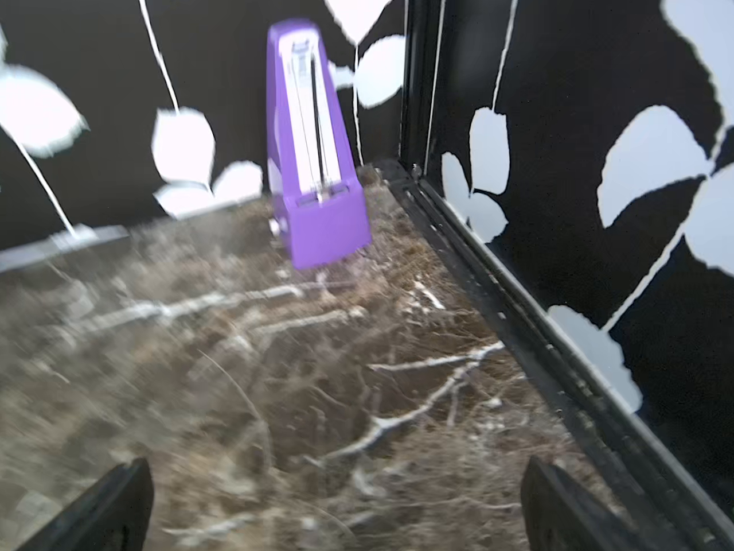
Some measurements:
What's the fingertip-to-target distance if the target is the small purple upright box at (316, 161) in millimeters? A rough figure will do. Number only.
285
